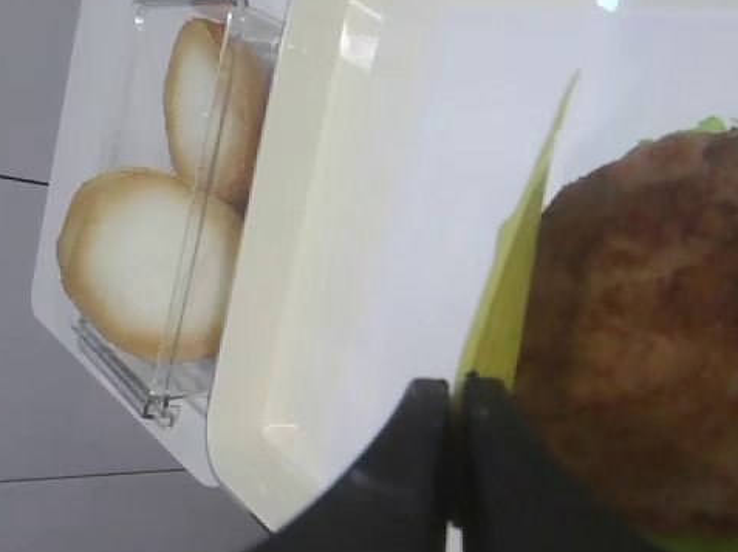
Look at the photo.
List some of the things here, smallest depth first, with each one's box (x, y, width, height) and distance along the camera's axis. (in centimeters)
1. bread bun: [57, 169, 184, 193], 36.4 cm
2. bread bun: [164, 19, 104, 190], 38.2 cm

